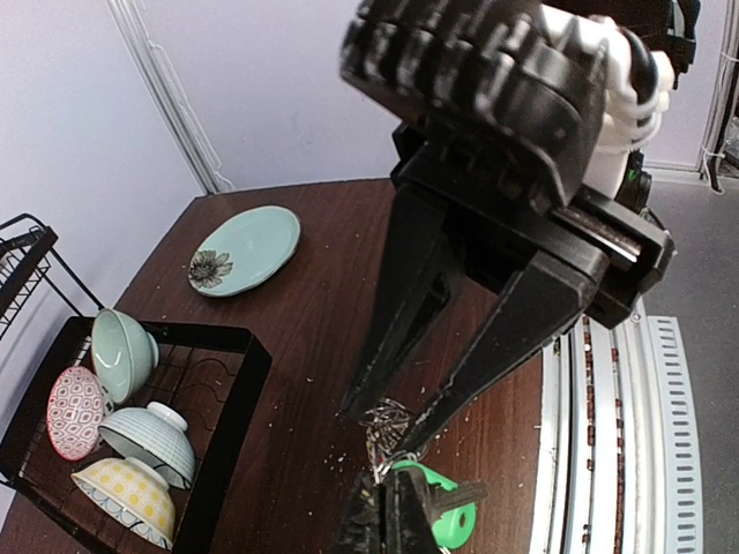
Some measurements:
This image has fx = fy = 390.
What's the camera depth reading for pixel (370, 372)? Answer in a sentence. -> It's 12.3 centimeters away.
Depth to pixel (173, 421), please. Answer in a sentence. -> Its depth is about 33.5 centimeters.
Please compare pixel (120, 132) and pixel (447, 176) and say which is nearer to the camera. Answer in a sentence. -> I'd say pixel (447, 176).
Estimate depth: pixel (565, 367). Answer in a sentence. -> The depth is 36.0 centimeters.
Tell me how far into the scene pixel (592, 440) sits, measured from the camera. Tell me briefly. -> Around 30.3 centimeters.
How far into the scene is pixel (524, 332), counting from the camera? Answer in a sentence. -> Its depth is about 10.4 centimeters.
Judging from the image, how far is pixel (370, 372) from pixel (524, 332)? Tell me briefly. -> Roughly 5.0 centimeters in a straight line.
